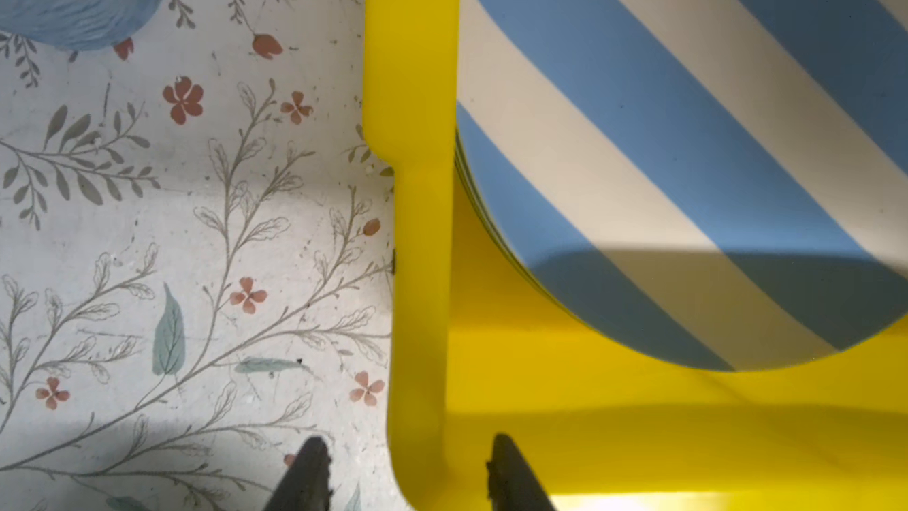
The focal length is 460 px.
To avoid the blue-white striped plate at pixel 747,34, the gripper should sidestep left.
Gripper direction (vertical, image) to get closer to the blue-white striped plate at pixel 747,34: up.
